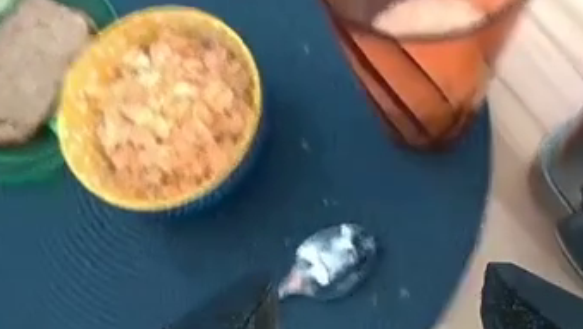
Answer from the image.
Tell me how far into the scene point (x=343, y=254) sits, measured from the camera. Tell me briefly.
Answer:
Roughly 30.8 centimeters.
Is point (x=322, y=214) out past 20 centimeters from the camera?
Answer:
yes
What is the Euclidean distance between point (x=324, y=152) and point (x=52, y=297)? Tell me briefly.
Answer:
They're about 19.3 centimeters apart.
